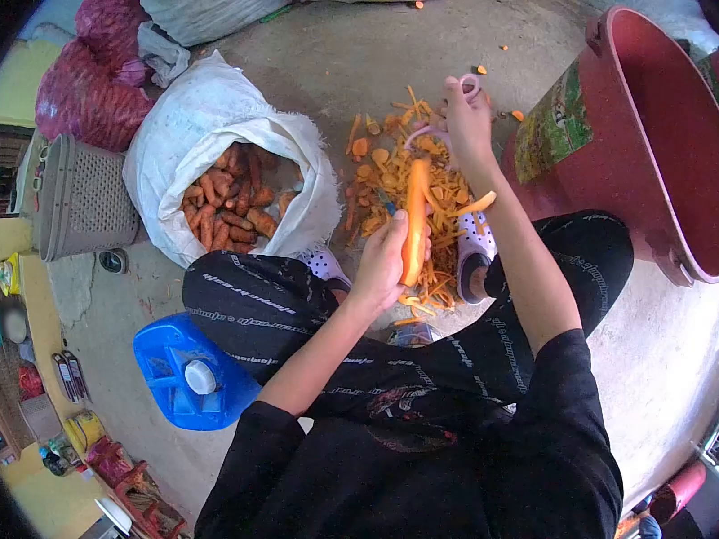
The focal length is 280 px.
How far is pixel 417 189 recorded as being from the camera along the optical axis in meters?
0.307

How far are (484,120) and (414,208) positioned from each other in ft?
0.441

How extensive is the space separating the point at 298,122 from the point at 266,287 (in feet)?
1.510

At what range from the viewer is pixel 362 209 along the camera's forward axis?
712 millimetres

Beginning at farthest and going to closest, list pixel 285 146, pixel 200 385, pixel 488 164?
pixel 285 146
pixel 200 385
pixel 488 164

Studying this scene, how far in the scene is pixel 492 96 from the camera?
60.5 cm

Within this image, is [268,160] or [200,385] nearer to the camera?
[200,385]

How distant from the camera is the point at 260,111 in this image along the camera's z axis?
1.955ft

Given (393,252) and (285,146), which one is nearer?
(393,252)

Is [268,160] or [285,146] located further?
[268,160]

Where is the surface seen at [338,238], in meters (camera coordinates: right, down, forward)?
(-0.055, -0.081, 0.731)

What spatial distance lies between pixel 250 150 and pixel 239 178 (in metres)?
0.087

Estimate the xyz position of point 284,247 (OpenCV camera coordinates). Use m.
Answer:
(-0.185, -0.055, 0.668)

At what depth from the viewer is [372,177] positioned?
69.4 cm

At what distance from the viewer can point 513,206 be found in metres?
0.258

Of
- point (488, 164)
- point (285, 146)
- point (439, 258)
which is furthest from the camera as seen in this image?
point (439, 258)

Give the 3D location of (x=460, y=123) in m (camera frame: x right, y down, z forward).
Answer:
(0.108, -0.161, 0.257)

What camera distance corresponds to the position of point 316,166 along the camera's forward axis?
23.35 inches

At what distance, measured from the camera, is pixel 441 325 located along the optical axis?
72.0 centimetres

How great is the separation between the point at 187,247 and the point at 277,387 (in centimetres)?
48.9

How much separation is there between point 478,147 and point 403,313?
20.94 inches

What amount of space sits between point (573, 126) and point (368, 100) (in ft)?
1.857

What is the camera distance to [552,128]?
12.84 inches
